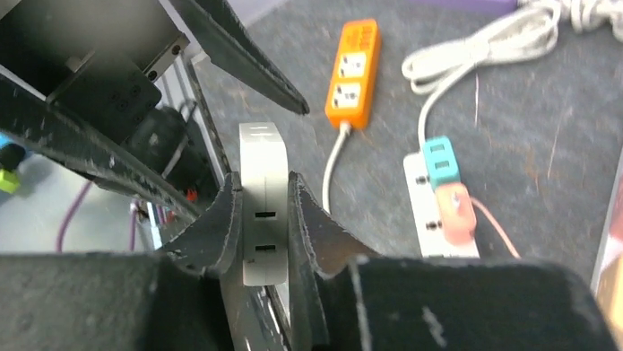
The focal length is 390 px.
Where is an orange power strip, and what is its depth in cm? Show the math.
Pixel: (351, 83)
Edge pixels: (334, 70), (374, 77)
Size in pixels = sqrt((374 - 334)**2 + (77 - 70)**2) = 41 px
Actual size ~ 5.4 cm
Depth = focal length * actual size / size in pixels = 390 * 5.4 / 41 = 51.4 cm
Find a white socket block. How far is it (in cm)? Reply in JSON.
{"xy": [264, 171], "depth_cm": 13.4}
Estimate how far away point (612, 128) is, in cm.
38.1
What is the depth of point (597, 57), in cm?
42.2
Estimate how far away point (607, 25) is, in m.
0.43
